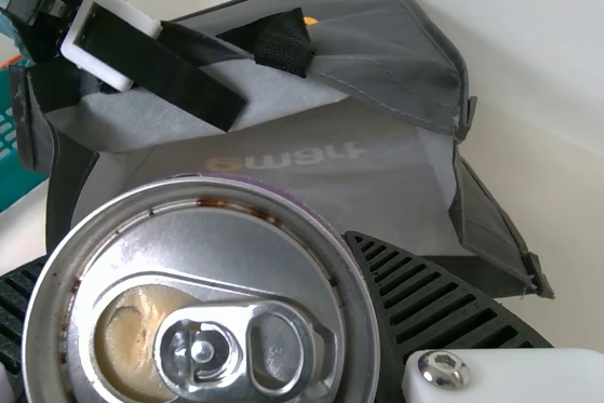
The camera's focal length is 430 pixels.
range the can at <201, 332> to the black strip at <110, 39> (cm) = 18.5
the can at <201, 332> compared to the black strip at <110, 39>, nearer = can
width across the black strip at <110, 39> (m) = 0.023
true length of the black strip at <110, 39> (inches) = 3.6
